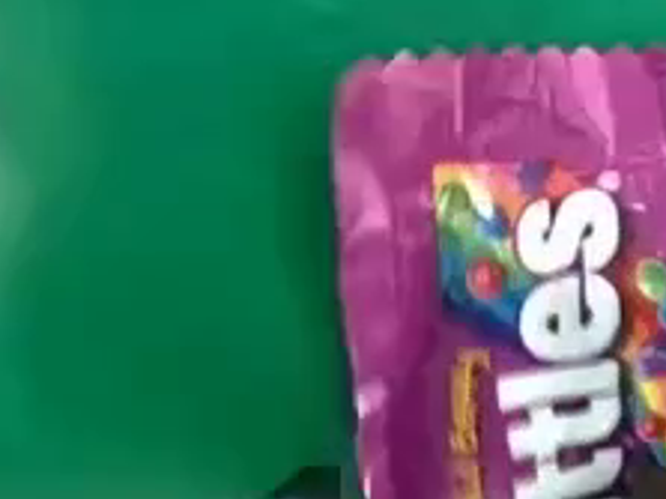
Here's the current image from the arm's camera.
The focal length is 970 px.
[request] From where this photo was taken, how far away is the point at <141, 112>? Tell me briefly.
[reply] Approximately 103 mm.
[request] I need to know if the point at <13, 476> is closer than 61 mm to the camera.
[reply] no
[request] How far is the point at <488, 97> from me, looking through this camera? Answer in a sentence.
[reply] The point at <488, 97> sits about 100 mm away.
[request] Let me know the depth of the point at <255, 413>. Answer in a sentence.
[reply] It's 111 mm away.
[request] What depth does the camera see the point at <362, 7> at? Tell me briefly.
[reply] 103 mm from the camera.
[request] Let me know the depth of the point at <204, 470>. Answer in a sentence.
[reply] It's about 111 mm away.
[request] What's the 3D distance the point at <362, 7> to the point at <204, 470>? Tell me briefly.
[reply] Straight line: 53 mm.
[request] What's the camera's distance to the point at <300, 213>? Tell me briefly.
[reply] 106 mm from the camera.
